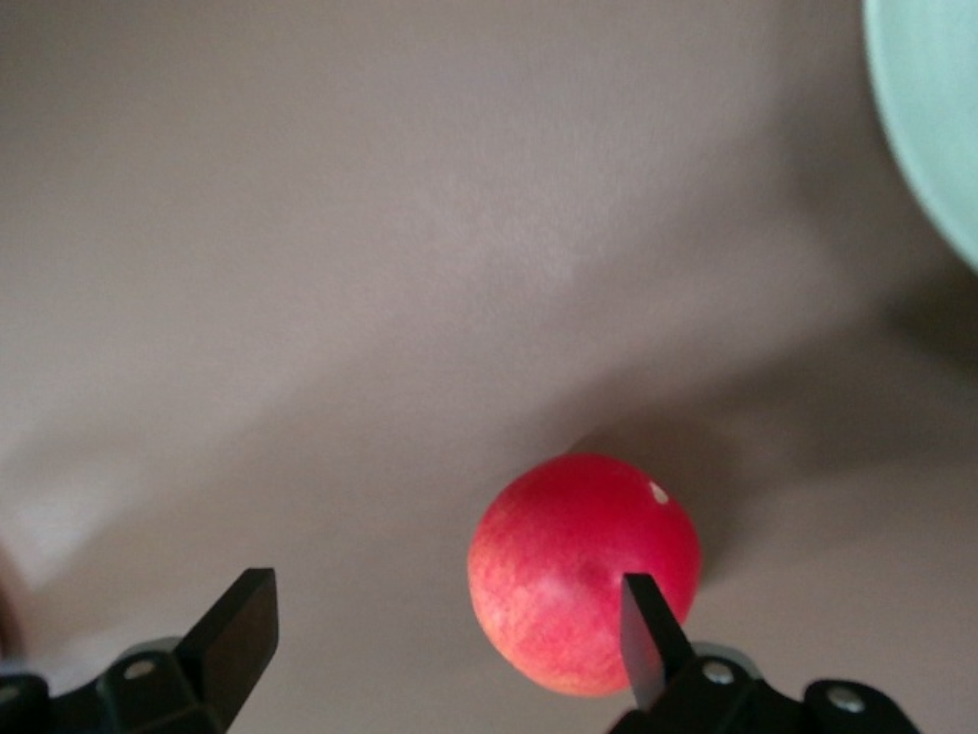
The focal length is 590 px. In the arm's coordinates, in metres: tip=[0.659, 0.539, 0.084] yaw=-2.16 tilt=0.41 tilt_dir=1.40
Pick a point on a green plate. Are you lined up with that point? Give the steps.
Green plate: pixel (922, 42)
Going straight down, the gripper lands at: (487, 536)
Gap right in the image ≈ 0.105 m
Gap up in the image ≈ 0.140 m
Image right, in the arm's axes = (cos(yaw), sin(yaw)) = (cos(-2.16), sin(-2.16)) = (-0.556, -0.831)
Image up, in the arm's axes = (-sin(yaw), cos(yaw)) = (0.831, -0.556)
Move = gap right · image right + gap up · image up = 0.105 · (-0.556, -0.831) + 0.140 · (0.831, -0.556) = (0.058, -0.165) m
Goal = tip + move = (0.659, 0.539) + (0.058, -0.165) = (0.717, 0.374) m
Distance to move = √(0.058² + (-0.165)²) = 0.175 m
Lined up (within 0.02 m)? 0.175 ≥ 0.02, so no
